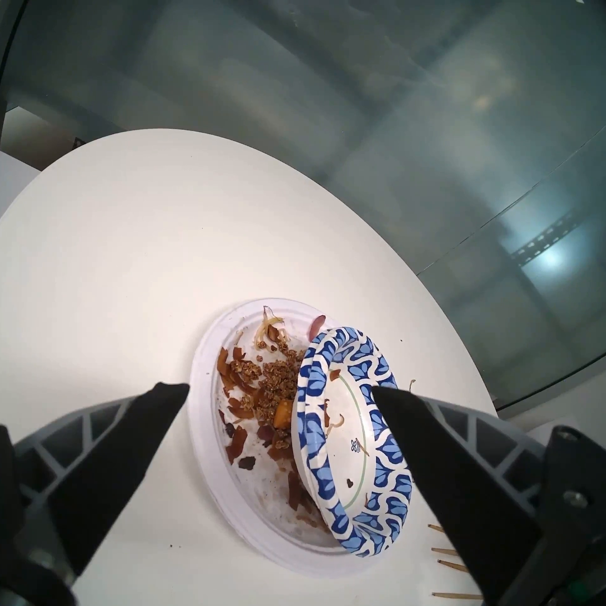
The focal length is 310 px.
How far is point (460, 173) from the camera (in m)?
0.782
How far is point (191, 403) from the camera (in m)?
0.211
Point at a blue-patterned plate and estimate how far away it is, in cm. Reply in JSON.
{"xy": [352, 467], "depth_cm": 28.2}
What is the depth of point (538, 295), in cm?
106.0
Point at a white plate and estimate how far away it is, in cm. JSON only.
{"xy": [251, 497], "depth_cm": 21.1}
